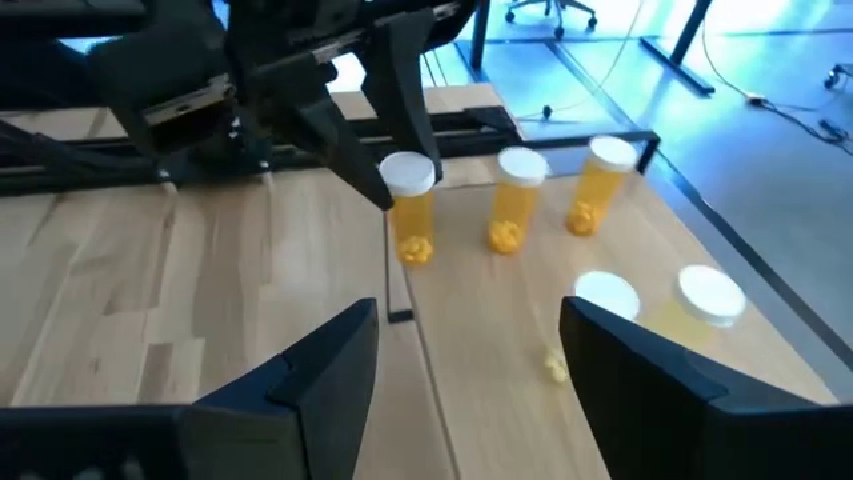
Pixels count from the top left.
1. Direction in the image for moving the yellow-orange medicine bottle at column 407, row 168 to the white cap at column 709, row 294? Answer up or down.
down
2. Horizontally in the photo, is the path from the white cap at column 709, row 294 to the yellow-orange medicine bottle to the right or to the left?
left
